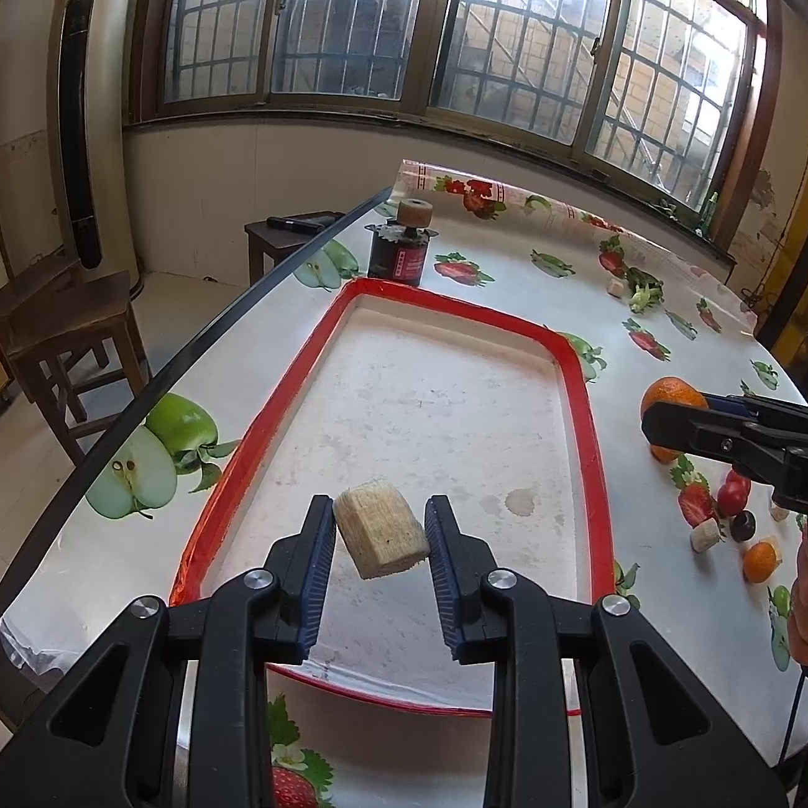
(1) Which side of the image would the pale beige chunk move toward on its way to the orange at (x=669, y=388), the left or the right?
Solution: right
(2) Which direction in the image, down or up, should the pale beige chunk be moved toward the orange at (x=669, y=388)?
Solution: up
(3) I'm curious, is the pale beige chunk narrower than 3.3cm? (yes/no)
Solution: yes
(4) i need to know: does the red-rimmed tray at (x=392, y=352) go farther from the camera or closer to the camera when it's moved to the orange at (x=669, y=388)?
Solution: closer
(5) The pale beige chunk is fixed in place. Closer to the camera or farther from it: which way does the red-rimmed tray at (x=392, y=352) have to go to reach it?
Solution: closer
